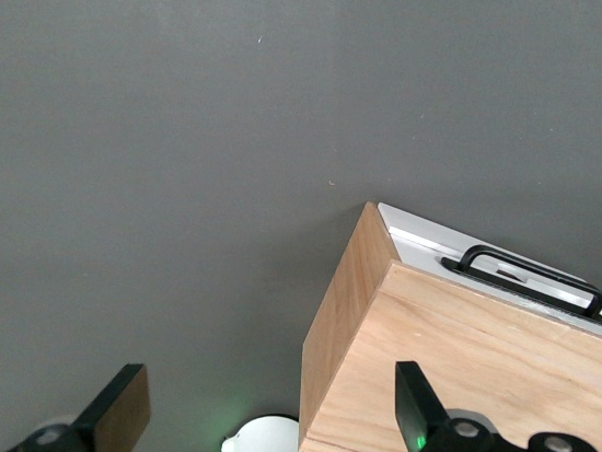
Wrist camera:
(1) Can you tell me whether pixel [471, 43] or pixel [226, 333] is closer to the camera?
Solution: pixel [471, 43]
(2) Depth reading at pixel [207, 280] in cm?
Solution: 64.5 centimetres
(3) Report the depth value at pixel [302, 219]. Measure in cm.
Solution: 60.7 centimetres
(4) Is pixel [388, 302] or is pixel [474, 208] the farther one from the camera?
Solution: pixel [474, 208]
